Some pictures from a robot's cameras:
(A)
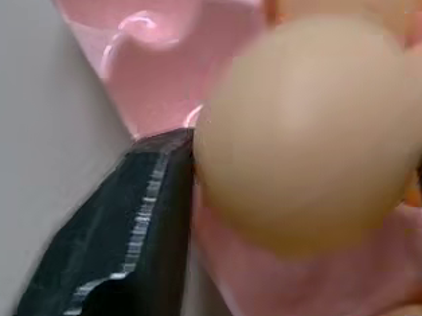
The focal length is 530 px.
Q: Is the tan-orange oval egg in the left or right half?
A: right
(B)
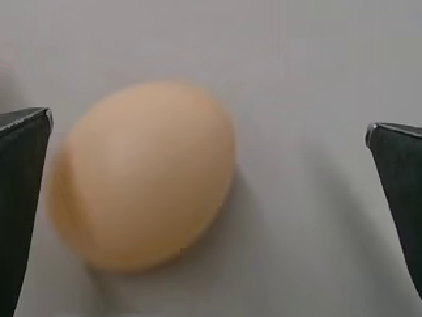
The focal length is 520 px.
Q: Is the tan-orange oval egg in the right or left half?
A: left
